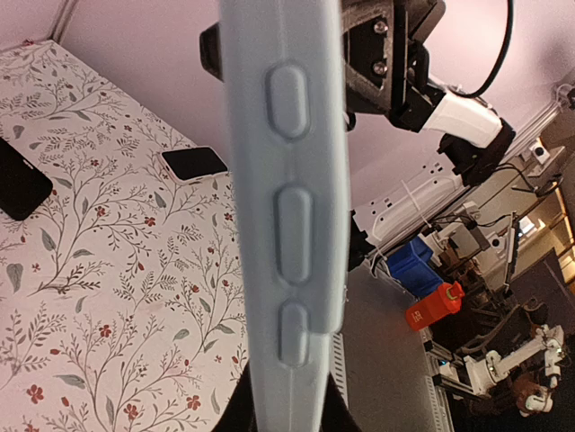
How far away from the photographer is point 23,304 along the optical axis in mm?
216

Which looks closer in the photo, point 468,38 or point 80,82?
point 80,82

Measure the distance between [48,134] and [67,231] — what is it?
17.4 cm

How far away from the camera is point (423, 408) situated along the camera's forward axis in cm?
55.6

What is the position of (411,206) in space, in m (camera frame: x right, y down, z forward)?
(0.207, -0.009, 0.476)

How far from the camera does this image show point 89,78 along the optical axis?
492 mm

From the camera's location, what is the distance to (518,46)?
1.613 feet

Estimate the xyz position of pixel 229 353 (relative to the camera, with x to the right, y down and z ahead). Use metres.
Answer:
(-0.071, 0.181, 0.360)

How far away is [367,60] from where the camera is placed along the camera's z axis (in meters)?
0.135

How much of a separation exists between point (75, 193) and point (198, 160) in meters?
0.265

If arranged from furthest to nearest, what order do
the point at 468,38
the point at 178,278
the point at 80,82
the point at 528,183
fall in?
the point at 528,183 > the point at 468,38 > the point at 80,82 > the point at 178,278

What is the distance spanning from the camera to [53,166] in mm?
334

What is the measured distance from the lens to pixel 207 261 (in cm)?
43.9

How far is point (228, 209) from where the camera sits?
1.826 ft

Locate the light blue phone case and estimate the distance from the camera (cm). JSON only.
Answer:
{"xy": [287, 180], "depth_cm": 4.1}

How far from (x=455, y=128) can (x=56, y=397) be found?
0.515 metres

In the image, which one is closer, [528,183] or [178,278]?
[178,278]

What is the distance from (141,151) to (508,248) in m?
0.796
